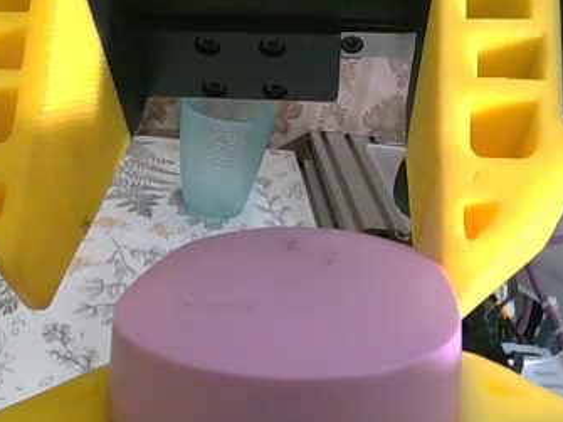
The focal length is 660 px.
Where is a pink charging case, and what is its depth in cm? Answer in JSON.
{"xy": [286, 363], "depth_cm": 5.8}
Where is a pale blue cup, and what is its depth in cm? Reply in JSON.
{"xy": [224, 131], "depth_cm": 51.0}
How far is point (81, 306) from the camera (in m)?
0.44
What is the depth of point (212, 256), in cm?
8.6
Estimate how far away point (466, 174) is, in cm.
9.9
